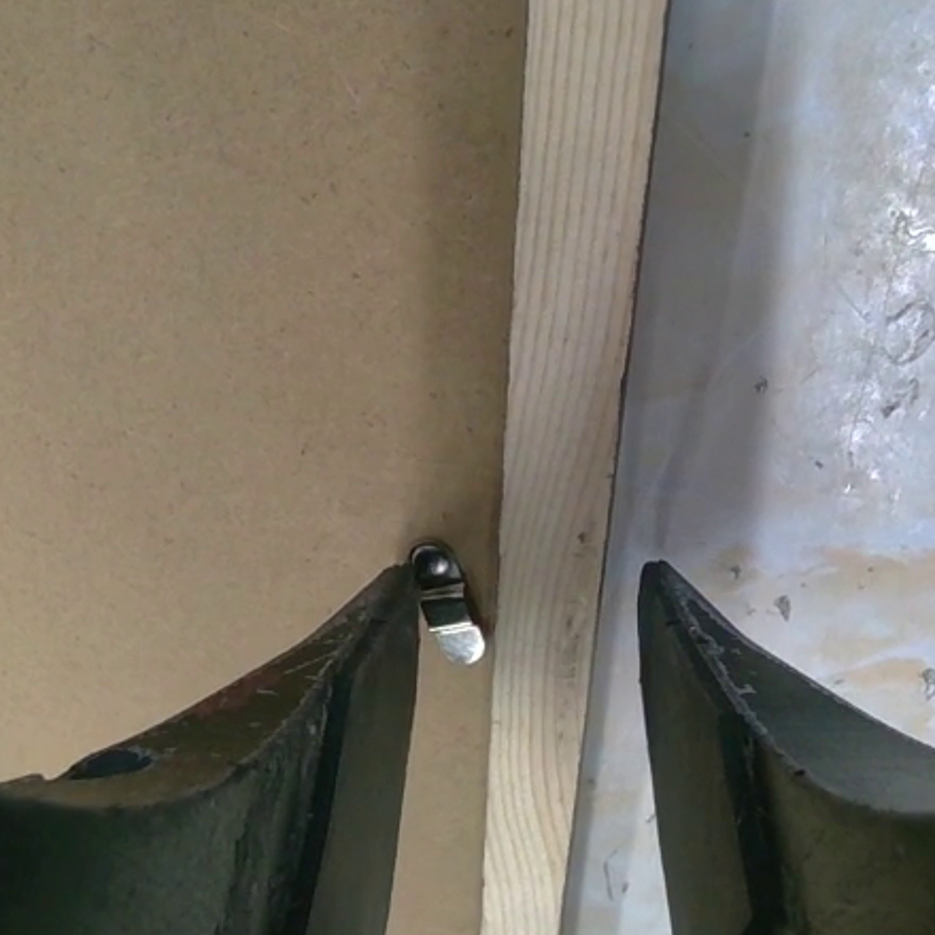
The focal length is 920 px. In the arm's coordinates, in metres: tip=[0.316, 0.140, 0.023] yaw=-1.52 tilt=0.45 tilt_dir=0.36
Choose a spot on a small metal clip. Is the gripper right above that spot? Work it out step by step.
Small metal clip: at (449, 613)
Spot straight below the gripper: (528, 581)
Offset right in the picture: about -0.013 m
Offset up in the picture: about -0.007 m
Picture right, in the arm's axes = (cos(yaw), sin(yaw)) = (cos(-1.52), sin(-1.52)) = (0.051, -0.999)
Picture up, in the arm's axes = (-sin(yaw), cos(yaw)) = (0.999, 0.051)
Move = offset right * picture right + offset up * picture up = -0.013 * (0.051, -0.999) + (-0.007) * (0.999, 0.051) = (-0.008, 0.013) m
Goal = tip + move = (0.316, 0.140) + (-0.008, 0.013) = (0.308, 0.153) m
Length of the move = sqrt((-0.008)^2 + 0.013^2) = 0.015 m
Lined up (within 0.02 m)? 0.015 < 0.02, so yes
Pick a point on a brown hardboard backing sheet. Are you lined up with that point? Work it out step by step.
Brown hardboard backing sheet: at (86, 183)
Spot straight below the gripper: (528, 581)
Offset right in the picture: about -0.062 m
Offset up in the picture: about 0.061 m
Picture right, in the arm's axes = (cos(yaw), sin(yaw)) = (cos(-1.52), sin(-1.52)) = (0.051, -0.999)
Picture up, in the arm's axes = (-sin(yaw), cos(yaw)) = (0.999, 0.051)
Move = offset right * picture right + offset up * picture up = -0.062 * (0.051, -0.999) + 0.061 * (0.999, 0.051) = (0.058, 0.065) m
Goal = tip + move = (0.316, 0.140) + (0.058, 0.065) = (0.374, 0.205) m
Length of the move = sqrt(0.058^2 + 0.065^2) = 0.087 m
Lined up (within 0.02 m)? 0.087 >= 0.02, so no
